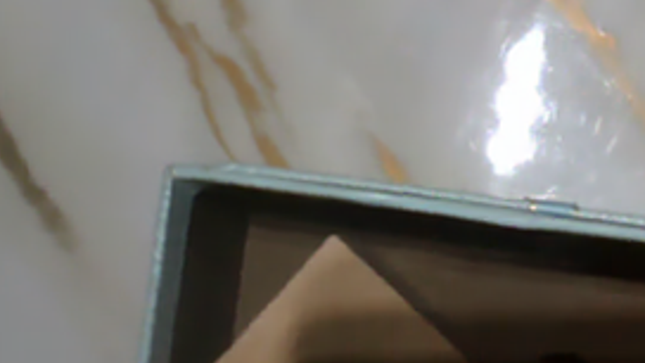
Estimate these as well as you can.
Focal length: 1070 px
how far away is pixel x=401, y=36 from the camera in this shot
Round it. 27 centimeters.
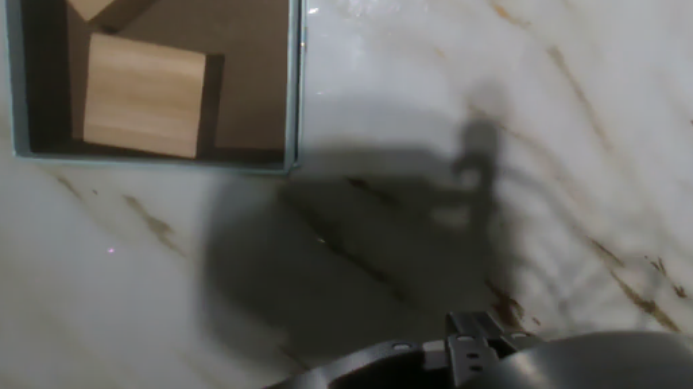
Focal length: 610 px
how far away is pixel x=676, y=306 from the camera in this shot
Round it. 44 centimeters.
